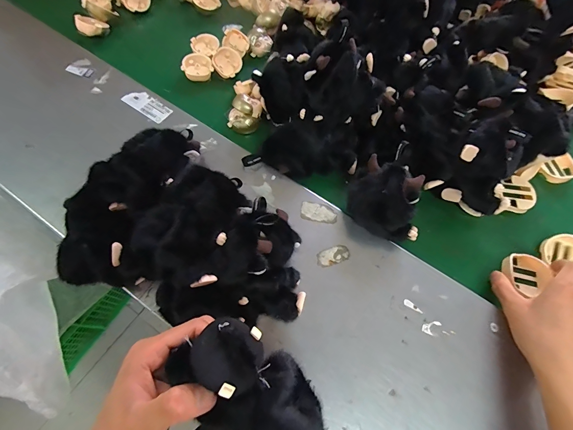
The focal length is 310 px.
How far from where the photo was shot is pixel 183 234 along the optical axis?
309 millimetres

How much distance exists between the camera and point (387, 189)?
376 millimetres

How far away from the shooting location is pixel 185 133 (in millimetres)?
447

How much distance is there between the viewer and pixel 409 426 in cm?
32.1

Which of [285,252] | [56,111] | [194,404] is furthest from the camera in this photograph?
[56,111]

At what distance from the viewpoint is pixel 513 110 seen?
0.435m

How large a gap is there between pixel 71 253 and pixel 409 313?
38.3cm

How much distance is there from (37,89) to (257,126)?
495mm

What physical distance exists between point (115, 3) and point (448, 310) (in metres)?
0.764

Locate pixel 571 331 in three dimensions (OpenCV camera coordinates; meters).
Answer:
(0.284, 0.116, 0.310)

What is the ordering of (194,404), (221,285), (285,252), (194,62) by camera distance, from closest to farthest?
(194,404) < (221,285) < (285,252) < (194,62)

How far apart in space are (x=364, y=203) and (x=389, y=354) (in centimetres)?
17.5

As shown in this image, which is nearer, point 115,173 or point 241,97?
point 115,173

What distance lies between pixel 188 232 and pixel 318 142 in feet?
0.701

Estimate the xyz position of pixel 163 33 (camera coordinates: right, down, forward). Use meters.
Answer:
(-0.235, -0.347, 0.595)

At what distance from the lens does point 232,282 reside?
0.322 m

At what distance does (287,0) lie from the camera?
60.8 centimetres

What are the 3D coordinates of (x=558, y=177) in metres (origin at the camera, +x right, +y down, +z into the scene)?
(0.417, -0.058, 0.477)

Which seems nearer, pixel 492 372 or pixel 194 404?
pixel 194 404

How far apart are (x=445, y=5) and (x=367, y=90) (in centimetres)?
23.1

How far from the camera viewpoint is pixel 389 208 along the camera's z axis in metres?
0.374

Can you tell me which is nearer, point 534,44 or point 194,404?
point 194,404

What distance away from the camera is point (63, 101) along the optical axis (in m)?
0.689
